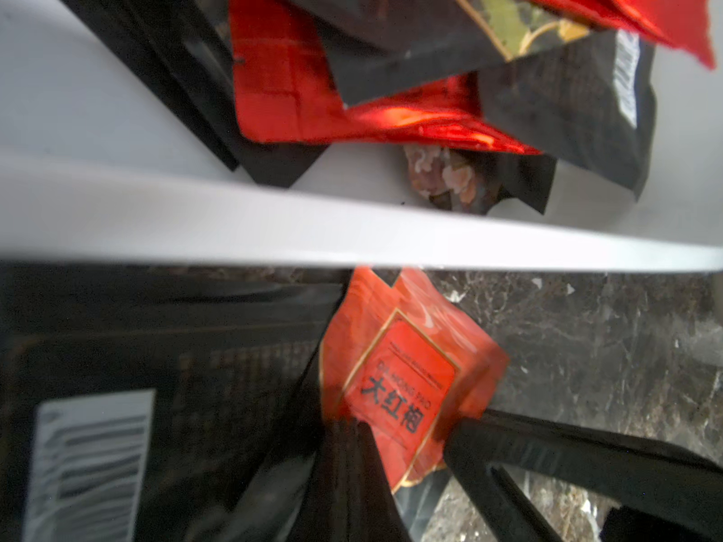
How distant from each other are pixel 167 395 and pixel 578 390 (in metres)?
0.20

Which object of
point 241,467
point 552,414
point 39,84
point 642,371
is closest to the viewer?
point 39,84

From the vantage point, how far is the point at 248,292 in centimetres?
8.7

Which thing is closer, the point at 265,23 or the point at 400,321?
the point at 265,23

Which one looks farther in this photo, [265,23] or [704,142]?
[704,142]

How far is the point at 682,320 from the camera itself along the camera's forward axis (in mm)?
239

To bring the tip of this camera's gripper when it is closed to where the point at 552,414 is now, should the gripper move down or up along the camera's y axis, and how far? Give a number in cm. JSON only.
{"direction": "down", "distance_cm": 2.1}

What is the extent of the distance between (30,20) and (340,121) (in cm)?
6.6

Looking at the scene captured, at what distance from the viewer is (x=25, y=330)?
0.06m

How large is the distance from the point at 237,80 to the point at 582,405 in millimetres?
217

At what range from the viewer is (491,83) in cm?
7.4

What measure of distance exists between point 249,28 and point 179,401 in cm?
8.5

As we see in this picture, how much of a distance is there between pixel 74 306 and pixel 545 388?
0.19m

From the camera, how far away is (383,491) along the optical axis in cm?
6.9

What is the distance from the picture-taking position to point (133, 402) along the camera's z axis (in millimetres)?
74

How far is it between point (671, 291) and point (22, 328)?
342mm

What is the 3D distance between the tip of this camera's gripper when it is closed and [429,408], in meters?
0.03

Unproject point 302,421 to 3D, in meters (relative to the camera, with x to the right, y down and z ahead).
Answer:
(-0.018, 0.043, 0.095)

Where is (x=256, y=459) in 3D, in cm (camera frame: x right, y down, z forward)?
(-3.1, 5.1, 8.9)

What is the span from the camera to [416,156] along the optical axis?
0.304 feet

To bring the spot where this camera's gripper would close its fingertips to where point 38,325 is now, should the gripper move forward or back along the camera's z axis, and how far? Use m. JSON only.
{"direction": "back", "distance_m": 0.031}

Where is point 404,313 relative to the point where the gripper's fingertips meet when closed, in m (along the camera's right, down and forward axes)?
(0.016, -0.035, 0.003)

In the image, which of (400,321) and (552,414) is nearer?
(400,321)

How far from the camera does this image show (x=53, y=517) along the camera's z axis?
2.68 inches

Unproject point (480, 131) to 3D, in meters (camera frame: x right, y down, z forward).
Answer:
(0.033, -0.037, 0.085)

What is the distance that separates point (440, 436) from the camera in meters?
0.10

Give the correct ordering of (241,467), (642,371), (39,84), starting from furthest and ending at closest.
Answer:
(642,371)
(241,467)
(39,84)
